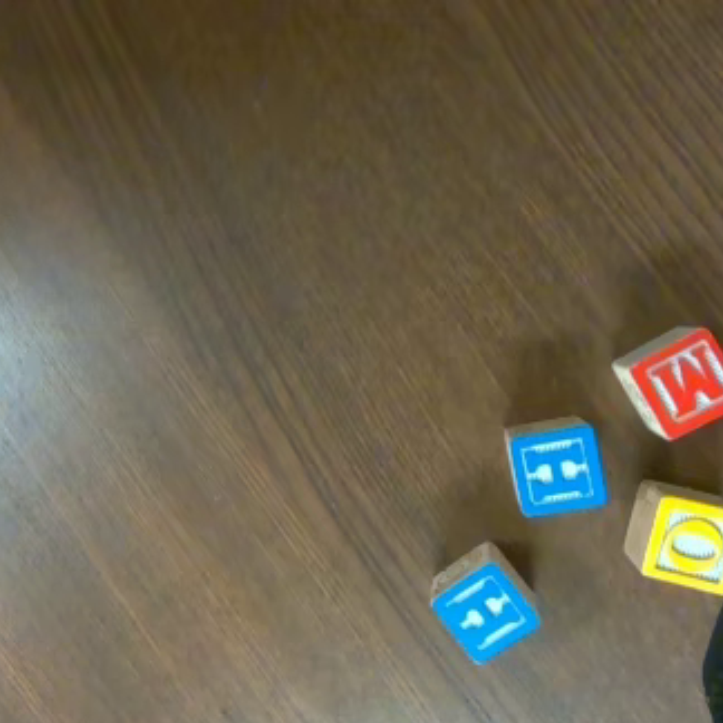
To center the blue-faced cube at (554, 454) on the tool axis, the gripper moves 3.6 in right and 2.4 in down.
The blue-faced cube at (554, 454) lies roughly 7.5 in from the fingertips.
